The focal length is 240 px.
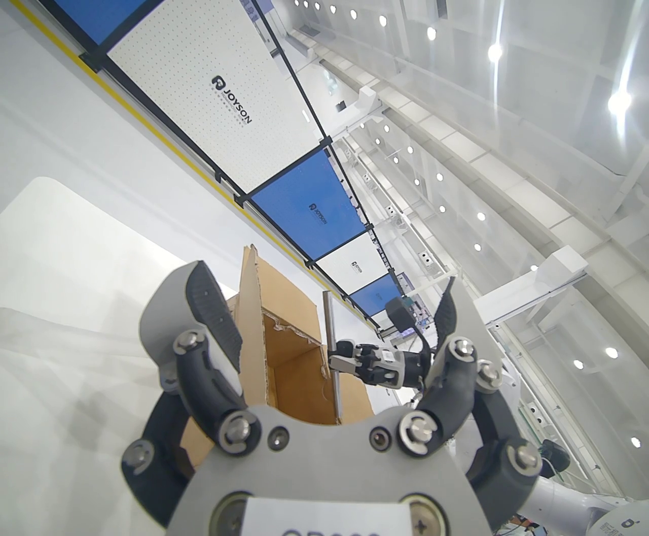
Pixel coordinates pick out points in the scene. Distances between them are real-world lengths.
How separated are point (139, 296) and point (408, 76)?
11425mm

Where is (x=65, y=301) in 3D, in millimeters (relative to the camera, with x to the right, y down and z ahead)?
(-375, 47, 316)

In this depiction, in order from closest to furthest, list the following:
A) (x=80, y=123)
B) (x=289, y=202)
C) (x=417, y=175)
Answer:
(x=80, y=123) → (x=289, y=202) → (x=417, y=175)

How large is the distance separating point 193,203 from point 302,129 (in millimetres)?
1172

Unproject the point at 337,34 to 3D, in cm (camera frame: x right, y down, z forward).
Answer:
(26.4, -1041.1, 1026.0)

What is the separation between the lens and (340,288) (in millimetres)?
4266

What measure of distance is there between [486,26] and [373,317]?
321.61 inches

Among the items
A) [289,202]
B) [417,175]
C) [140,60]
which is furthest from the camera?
[417,175]

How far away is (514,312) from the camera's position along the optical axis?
20.921ft

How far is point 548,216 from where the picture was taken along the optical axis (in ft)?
20.00

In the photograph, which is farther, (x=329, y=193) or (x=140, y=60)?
(x=329, y=193)

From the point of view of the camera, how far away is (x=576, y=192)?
18.907ft

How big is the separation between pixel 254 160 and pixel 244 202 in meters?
0.46

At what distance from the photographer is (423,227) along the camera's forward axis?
9186 mm

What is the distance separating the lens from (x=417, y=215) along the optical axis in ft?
30.81

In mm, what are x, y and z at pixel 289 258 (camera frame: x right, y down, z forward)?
(-526, -119, 3097)

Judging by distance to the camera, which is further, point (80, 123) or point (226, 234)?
point (226, 234)

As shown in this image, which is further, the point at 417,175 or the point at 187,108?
the point at 417,175

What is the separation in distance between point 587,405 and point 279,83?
11151 mm

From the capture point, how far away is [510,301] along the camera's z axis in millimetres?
6358

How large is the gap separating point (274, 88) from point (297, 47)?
11.84m

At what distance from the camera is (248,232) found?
240.7 centimetres

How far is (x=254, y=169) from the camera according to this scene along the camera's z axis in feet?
7.70
